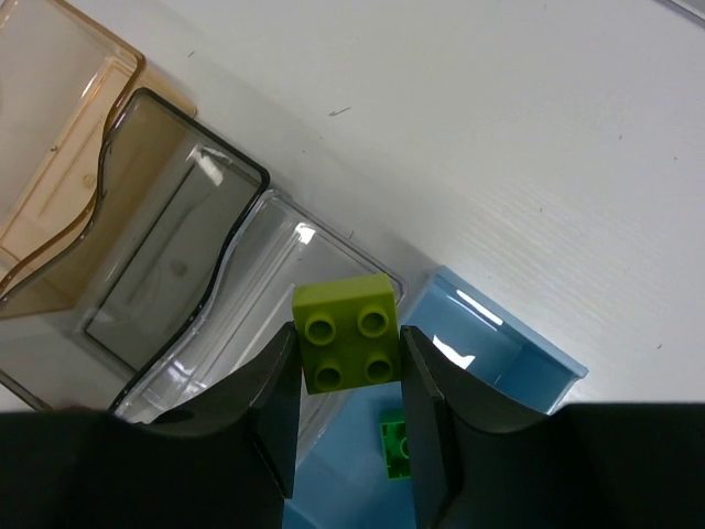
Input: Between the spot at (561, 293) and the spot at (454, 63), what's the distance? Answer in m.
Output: 0.148
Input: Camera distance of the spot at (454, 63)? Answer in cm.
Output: 25.4
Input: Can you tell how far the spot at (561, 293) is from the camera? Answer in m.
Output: 0.248
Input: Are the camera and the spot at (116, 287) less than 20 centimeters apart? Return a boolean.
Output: False
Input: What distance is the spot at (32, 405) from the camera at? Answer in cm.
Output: 20.9
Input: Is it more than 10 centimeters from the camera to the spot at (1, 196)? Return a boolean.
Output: True
